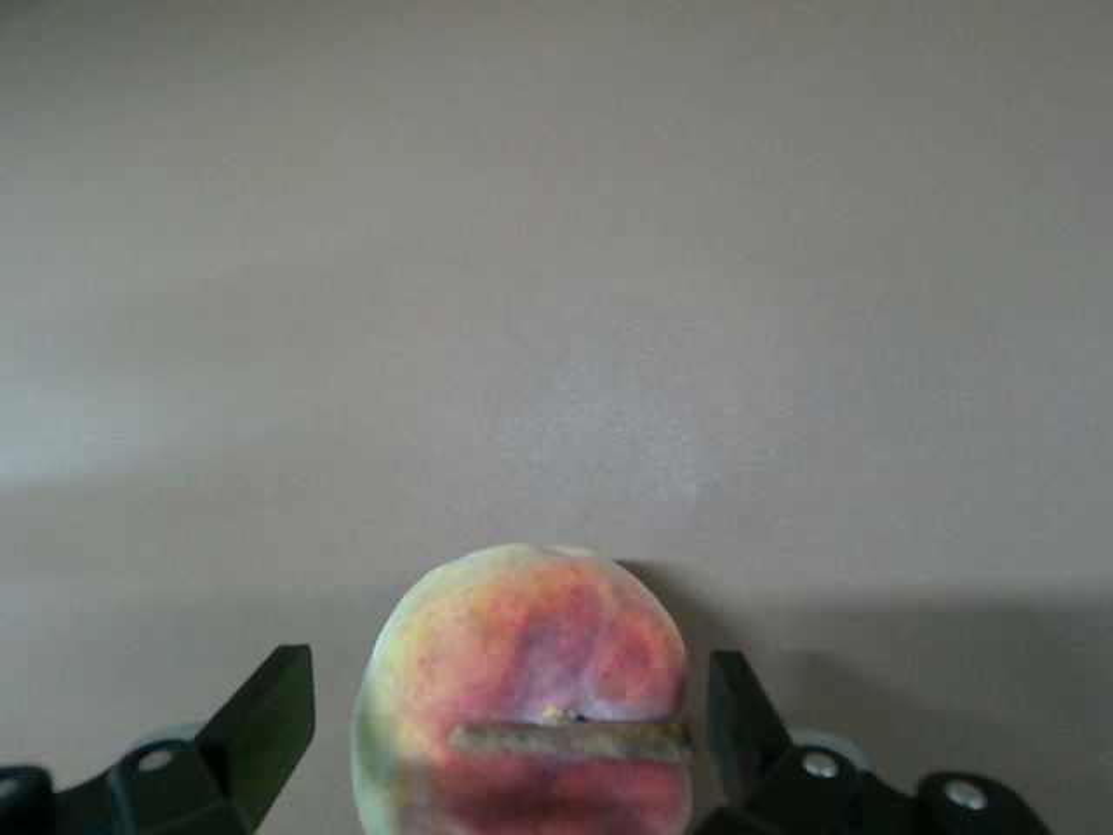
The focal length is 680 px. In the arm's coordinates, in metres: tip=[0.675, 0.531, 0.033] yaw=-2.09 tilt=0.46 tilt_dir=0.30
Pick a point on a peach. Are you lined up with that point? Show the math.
Peach: at (524, 688)
Spot straight below the gripper: (516, 665)
Offset right in the picture ≈ 0.016 m
Offset up in the picture ≈ 0.001 m
Picture right, in the arm's axes = (cos(yaw), sin(yaw)) = (cos(-2.09), sin(-2.09)) = (-0.496, -0.868)
Picture up, in the arm's axes = (-sin(yaw), cos(yaw)) = (0.868, -0.496)
Move = offset right × picture right + offset up × picture up = 0.016 × (-0.496, -0.868) + 0.001 × (0.868, -0.496) = (-0.007, -0.014) m
Target = tip + move = (0.675, 0.531) + (-0.007, -0.014) = (0.668, 0.517) m
Distance to move = √((-0.007)² + (-0.014)²) = 0.016 m
Lined up (within 0.02 m)? 0.016 < 0.02, so yes
